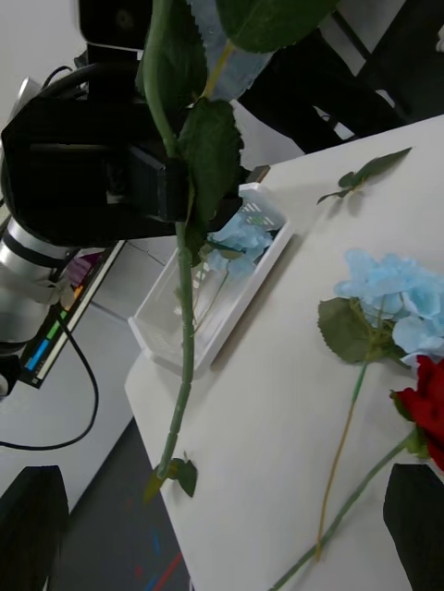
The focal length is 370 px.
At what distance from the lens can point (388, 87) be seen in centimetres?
199.7

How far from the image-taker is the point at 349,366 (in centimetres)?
42.7

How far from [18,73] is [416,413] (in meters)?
2.450

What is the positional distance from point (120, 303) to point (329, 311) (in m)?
2.087

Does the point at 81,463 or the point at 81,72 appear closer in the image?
the point at 81,72

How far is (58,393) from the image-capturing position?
7.860 ft

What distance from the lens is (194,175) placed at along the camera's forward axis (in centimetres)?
12.9

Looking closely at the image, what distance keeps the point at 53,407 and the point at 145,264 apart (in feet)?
3.726

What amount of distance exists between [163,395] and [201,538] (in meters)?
0.338

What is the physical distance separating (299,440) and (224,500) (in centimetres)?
14.0

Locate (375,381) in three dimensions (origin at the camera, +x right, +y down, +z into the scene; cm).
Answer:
(16.9, 9.2, 38.9)

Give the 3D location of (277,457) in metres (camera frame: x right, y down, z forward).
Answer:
(0.074, 0.196, 0.441)

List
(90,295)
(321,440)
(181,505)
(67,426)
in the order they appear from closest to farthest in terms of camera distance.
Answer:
(321,440) → (181,505) → (90,295) → (67,426)

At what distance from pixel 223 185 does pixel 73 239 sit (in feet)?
0.278

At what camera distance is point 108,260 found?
208.9cm

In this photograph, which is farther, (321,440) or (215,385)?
(215,385)

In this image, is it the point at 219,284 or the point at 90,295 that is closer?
the point at 219,284

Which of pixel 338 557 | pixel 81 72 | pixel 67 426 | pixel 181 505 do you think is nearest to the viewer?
pixel 81 72

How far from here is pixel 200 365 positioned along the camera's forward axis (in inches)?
24.97

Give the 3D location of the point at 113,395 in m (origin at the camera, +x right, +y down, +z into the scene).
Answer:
(-0.732, 0.698, 2.556)

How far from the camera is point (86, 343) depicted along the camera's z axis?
2.391 meters

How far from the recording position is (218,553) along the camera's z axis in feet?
1.434

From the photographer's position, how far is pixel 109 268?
209.4 cm
